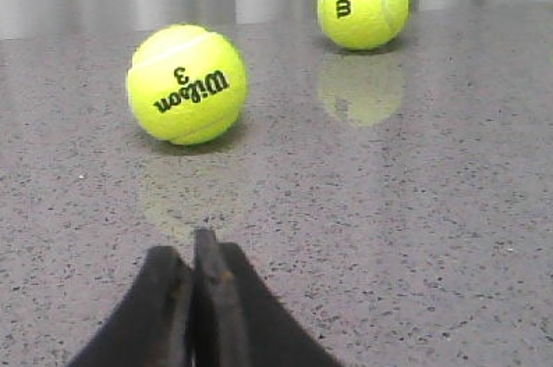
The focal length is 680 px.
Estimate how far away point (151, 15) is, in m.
0.639
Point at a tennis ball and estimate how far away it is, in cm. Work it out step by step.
Location: (184, 82)
Edges: (126, 84), (245, 84)
Apparent size = 245 - 126 = 119 px
Physical size: about 6.5 cm
Depth = focal length * physical size / apparent size = 680 * 6.5 / 119 = 37.1 cm
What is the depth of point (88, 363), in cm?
8.0
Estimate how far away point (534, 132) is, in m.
0.366
